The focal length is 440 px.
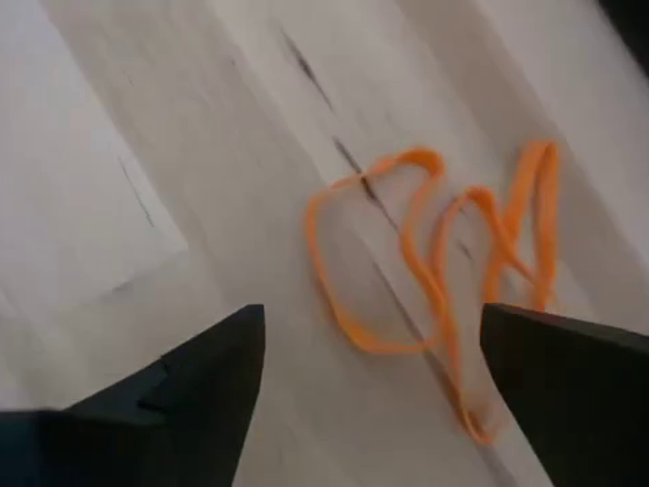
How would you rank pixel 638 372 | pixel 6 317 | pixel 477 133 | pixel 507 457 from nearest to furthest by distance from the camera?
pixel 638 372
pixel 6 317
pixel 507 457
pixel 477 133

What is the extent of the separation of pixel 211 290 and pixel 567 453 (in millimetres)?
90

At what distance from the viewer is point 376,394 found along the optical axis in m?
0.126

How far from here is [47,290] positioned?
0.372 ft

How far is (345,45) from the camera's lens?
0.146 meters

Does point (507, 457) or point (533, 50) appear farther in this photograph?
point (533, 50)

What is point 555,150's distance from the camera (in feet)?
0.508

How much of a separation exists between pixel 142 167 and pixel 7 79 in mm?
43

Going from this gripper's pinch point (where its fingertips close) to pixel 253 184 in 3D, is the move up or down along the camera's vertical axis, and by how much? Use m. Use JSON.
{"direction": "up", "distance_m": 0.037}

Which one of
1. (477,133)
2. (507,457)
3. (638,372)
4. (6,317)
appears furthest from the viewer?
(477,133)

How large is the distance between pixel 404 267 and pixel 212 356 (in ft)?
0.246

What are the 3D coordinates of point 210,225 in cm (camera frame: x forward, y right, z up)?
(12.5, -3.2, 0.5)

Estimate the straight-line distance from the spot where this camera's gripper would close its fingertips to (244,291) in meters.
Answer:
0.038

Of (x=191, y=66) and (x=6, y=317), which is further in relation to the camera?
(x=191, y=66)

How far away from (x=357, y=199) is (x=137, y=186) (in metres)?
0.064

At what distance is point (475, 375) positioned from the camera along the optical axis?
0.132 m

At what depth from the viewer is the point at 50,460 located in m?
0.039

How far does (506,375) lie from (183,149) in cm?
10.3

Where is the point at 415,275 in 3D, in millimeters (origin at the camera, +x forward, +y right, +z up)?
(135, 28, -10)

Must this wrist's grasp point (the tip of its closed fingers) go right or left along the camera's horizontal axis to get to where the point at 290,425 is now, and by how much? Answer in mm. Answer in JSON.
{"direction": "left", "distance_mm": 22}

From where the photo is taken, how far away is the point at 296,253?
0.424ft

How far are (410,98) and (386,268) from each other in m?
0.059

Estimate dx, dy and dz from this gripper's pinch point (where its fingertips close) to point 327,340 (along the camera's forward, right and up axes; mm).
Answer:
(17, -11, -9)

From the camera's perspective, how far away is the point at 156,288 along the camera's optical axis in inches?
4.69

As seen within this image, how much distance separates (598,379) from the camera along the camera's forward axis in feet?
0.221

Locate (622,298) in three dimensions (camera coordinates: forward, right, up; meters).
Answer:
(0.150, 0.104, -0.019)
